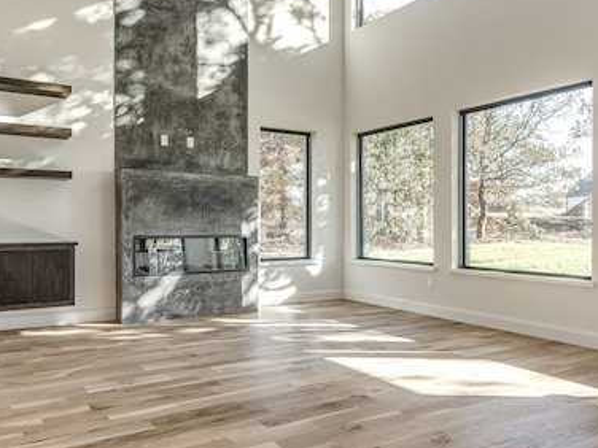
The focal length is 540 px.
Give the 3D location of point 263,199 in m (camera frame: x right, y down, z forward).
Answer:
(-0.44, -0.30, 6.51)

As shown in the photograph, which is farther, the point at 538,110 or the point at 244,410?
the point at 538,110

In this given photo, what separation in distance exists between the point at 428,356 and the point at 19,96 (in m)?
4.07

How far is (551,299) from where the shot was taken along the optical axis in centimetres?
468

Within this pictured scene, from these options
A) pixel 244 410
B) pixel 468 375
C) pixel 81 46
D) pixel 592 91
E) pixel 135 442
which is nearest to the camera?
pixel 135 442

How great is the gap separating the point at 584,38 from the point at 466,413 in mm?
3304

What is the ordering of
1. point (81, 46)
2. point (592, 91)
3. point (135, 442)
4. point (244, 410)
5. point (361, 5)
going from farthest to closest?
1. point (361, 5)
2. point (81, 46)
3. point (592, 91)
4. point (244, 410)
5. point (135, 442)

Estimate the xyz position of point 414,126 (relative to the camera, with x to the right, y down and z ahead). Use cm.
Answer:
(129, -110, 614)

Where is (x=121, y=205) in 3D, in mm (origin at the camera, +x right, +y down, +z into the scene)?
(-1782, -182, 5321)

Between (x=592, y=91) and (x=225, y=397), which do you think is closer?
(x=225, y=397)

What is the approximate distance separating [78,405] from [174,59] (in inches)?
159

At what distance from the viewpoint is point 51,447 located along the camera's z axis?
233cm

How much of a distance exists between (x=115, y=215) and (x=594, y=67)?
4521 millimetres

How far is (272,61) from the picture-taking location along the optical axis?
6.50m

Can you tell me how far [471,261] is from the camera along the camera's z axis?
5486 millimetres

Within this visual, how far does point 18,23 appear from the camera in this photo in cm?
499

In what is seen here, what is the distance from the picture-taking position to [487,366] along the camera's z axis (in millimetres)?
3762

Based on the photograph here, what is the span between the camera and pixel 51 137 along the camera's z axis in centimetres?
504

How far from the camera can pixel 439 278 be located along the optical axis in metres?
5.67

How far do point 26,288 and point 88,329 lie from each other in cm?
67

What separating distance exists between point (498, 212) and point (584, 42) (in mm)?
1609

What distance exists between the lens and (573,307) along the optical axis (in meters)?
4.52

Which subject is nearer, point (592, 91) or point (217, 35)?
point (592, 91)
